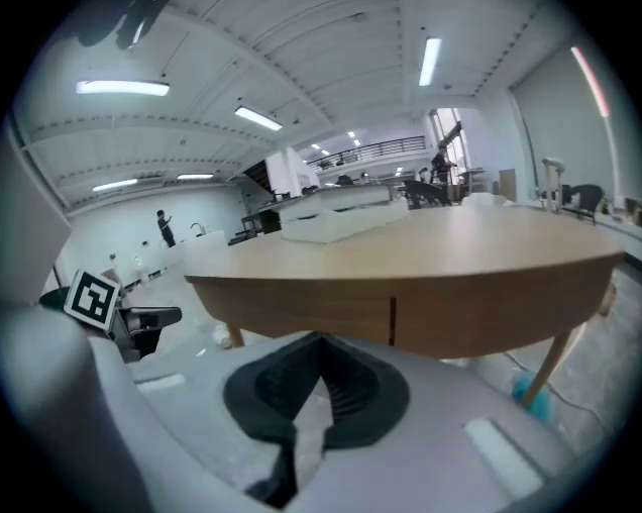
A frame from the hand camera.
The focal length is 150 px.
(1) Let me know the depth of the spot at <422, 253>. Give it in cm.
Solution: Approx. 11.2 cm
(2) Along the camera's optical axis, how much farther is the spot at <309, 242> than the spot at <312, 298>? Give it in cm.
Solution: Approx. 12.3 cm
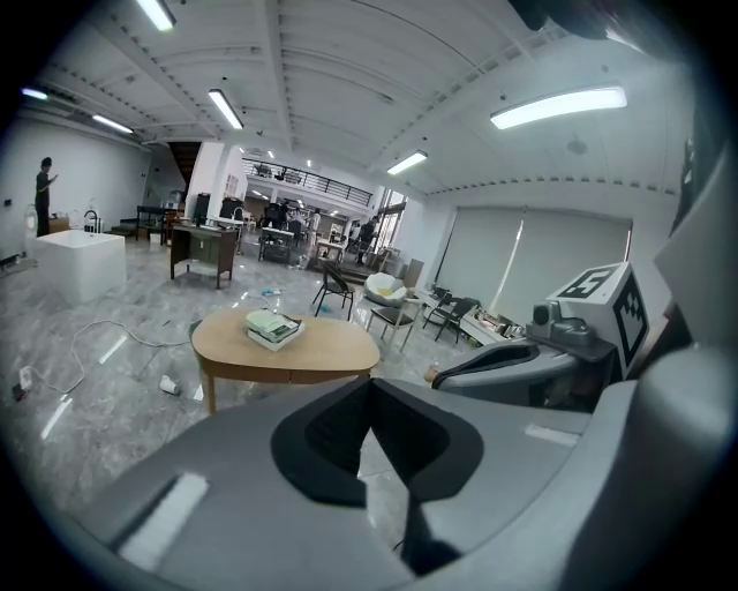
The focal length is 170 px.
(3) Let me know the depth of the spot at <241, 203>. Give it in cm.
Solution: Approx. 360.0 cm
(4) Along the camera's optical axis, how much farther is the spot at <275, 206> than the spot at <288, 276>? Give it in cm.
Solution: Approx. 90.2 cm
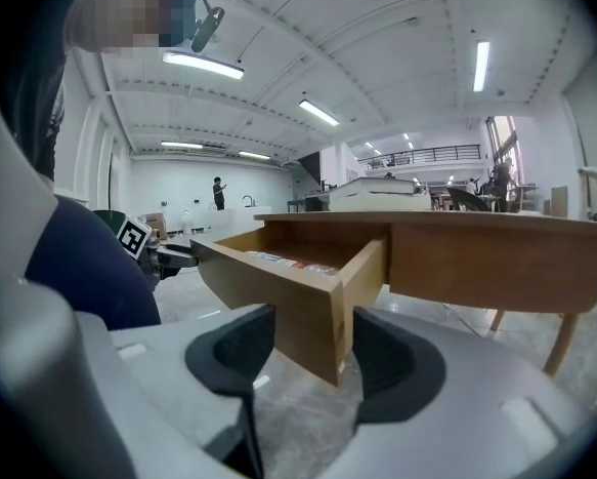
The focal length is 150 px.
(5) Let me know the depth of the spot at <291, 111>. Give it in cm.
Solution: Approx. 304.1 cm
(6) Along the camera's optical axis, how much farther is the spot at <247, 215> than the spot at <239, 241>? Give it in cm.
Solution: Approx. 210.7 cm
